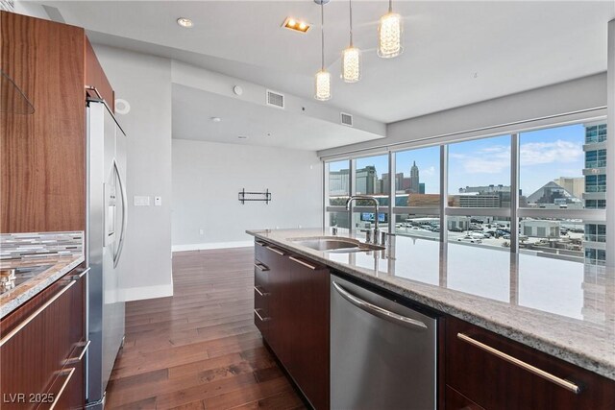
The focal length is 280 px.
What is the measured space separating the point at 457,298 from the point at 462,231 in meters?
4.98

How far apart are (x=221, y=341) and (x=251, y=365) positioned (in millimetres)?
479

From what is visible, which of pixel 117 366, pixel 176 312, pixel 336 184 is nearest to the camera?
pixel 117 366

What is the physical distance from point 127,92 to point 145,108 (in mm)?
234

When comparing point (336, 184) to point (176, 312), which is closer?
point (176, 312)

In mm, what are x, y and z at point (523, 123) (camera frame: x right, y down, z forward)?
(3244, -1228, 4266)

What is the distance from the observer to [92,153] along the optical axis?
1.51m

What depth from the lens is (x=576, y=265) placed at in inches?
49.8

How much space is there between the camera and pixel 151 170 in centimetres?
339

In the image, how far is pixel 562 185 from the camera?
398 centimetres

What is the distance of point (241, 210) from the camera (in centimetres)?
741

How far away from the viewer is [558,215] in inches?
157

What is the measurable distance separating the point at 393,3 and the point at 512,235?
399 cm

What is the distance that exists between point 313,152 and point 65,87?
727 centimetres

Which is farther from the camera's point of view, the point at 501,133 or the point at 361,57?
the point at 501,133

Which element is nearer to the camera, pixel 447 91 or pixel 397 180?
pixel 447 91

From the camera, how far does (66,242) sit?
1448 mm

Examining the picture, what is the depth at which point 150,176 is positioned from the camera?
11.1ft

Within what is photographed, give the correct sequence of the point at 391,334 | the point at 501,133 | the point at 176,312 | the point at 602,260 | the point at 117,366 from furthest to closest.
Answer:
the point at 501,133 > the point at 602,260 > the point at 176,312 > the point at 117,366 > the point at 391,334

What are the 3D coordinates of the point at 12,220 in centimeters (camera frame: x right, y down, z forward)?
(-143, 7, 138)

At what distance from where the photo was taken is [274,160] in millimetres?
7816

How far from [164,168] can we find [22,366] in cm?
288

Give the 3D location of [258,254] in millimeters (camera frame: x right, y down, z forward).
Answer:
(-402, 414, 2348)
